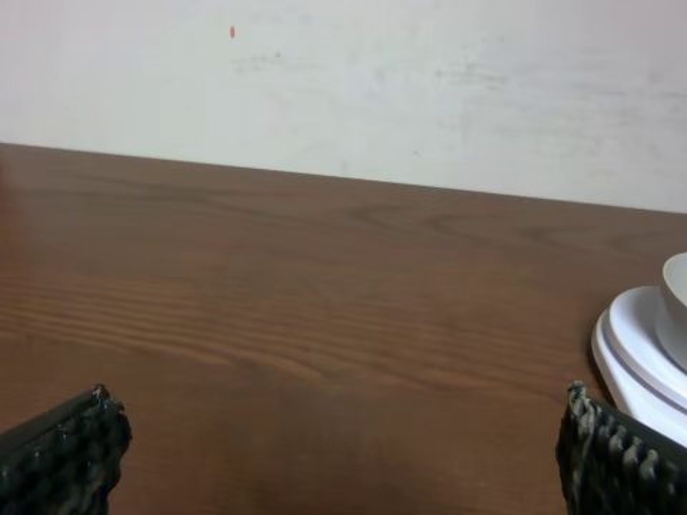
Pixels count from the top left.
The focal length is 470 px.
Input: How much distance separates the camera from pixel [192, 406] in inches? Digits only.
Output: 11.3
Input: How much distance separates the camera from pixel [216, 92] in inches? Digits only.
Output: 22.5
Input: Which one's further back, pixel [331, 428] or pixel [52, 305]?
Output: pixel [52, 305]
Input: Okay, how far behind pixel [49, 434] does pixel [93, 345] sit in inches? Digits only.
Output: 9.9
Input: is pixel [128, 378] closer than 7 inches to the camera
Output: no
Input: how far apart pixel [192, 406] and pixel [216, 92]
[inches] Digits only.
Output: 16.3
